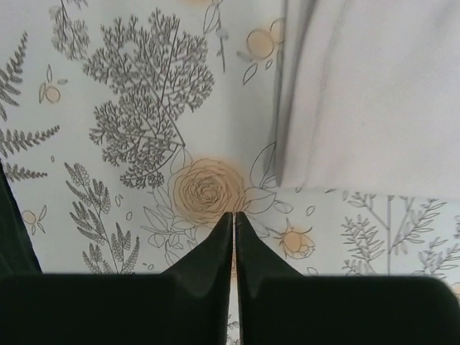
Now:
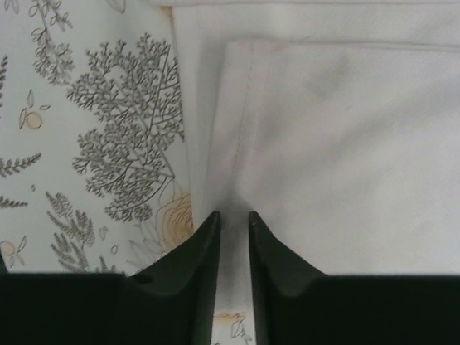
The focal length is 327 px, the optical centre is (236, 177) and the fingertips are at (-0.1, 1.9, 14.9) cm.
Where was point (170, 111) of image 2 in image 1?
[180, 83]
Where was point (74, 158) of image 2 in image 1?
[90, 130]
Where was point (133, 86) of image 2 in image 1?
[145, 60]
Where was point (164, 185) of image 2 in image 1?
[175, 153]
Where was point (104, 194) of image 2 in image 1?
[119, 163]
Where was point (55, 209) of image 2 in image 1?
[73, 179]
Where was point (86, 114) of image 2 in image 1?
[102, 87]
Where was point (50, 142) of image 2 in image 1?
[68, 114]
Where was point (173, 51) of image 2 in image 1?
[183, 26]
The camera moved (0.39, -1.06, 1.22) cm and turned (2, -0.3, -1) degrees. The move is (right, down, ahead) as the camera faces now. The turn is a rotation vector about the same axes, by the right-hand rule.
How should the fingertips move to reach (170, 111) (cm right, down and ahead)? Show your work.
In image 1: (180, 83)
Lens distortion: small
With the camera's turn undone = (180, 83) rotated by (-2, 0.3, 1) degrees = (184, 94)
Disparity in y = 94 - 111 = -17 px
Pixels from centre = 94 - 177 = -83 px
Depth = (focal length × move down - pixels from centre × move ahead) / disparity = (327 × (-1.06) - (-83) × 1.22) / (-17) = (-346.62 - (-101.26)) / (-17) = -245.36 / (-17) = 14.4 cm
Right of the camera = (x - centre x) × depth / focal length = (170 - 236) × 14.4 / 327 = -2.9 cm
Down from the camera = (y - centre y) × depth / focal length = (111 - 177) × 14.4 / 327 = -2.9 cm
Offset = (right, down, depth) - fingertips = (-2.9, -2.9, 14.4) - (-0.1, 1.9, 14.9) = (-2.8, -4.8, -0.5) cm
Between the fingers? no
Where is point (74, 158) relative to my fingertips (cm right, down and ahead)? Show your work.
In image 1: (90, 130)
Lens distortion: small
With the camera's turn undone = (90, 130) rotated by (-2, 0.3, 1) degrees = (93, 139)
Disparity in x = 93 - 74 = 19 px
Pixels from centre = 93 - 236 = -143 px
Depth = (focal length × move right - pixels from centre × move ahead) / disparity = (327 × 0.39 - (-143) × 1.22) / 19 = (127.53 - (-174.46)) / 19 = 301.99 / 19 = 15.9 cm
Right of the camera = (x - centre x) × depth / focal length = (74 - 236) × 15.9 / 327 = -7.9 cm
Down from the camera = (y - centre y) × depth / focal length = (158 - 177) × 15.9 / 327 = -0.9 cm
Offset = (right, down, depth) - fingertips = (-7.9, -0.9, 15.9) - (-0.1, 1.9, 14.9) = (-7.8, -2.8, 1.0) cm
Between the fingers? no
